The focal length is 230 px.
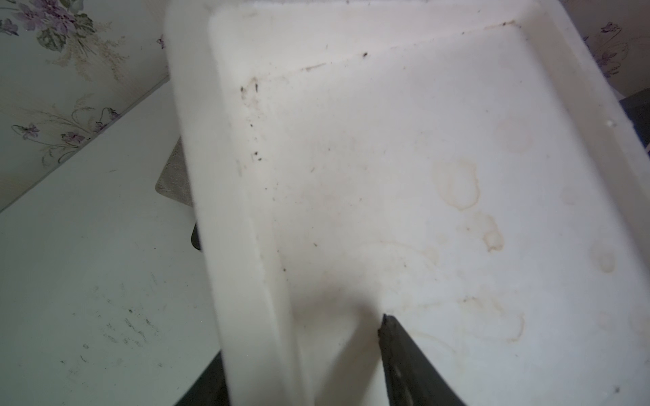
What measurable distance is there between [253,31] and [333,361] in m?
0.126

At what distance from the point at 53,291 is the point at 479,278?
487 mm

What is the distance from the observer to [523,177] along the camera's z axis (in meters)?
0.115

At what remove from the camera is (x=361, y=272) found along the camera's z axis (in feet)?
0.327

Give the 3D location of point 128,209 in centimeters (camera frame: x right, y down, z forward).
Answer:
(-28.3, 1.2, 33.4)

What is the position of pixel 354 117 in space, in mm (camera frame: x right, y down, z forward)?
(16, -38, 112)

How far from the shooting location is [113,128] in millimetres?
356

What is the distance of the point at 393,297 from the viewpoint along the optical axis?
0.099 metres

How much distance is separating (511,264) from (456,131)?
0.065m

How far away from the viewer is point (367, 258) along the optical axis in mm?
101

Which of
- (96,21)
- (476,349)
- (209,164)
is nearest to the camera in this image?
(209,164)

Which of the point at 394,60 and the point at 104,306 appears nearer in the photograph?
the point at 394,60

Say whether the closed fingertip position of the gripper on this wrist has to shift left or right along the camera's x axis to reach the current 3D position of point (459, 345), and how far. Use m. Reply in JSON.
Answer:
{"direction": "right", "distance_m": 0.059}

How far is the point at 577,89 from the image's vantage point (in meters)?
0.121

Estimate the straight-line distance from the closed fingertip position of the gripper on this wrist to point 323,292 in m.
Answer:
0.014

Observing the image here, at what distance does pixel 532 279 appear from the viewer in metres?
0.106

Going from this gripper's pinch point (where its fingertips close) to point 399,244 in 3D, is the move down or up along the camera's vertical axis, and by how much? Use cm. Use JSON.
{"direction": "up", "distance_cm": 3.2}

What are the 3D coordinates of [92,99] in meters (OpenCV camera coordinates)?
(-0.341, -0.142, 0.340)

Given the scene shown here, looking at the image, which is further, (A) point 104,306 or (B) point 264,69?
(A) point 104,306

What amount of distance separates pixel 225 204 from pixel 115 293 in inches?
14.53

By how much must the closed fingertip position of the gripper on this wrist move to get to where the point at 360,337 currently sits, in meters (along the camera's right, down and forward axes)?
(0.016, 0.003, 0.000)

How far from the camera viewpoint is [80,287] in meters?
0.311

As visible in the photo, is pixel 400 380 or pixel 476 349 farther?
pixel 476 349

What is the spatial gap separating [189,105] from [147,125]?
37.6 centimetres

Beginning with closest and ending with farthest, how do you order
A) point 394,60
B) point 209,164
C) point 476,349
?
point 209,164 → point 476,349 → point 394,60

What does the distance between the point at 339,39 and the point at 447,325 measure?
129 mm

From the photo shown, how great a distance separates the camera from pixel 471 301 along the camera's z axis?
0.334ft
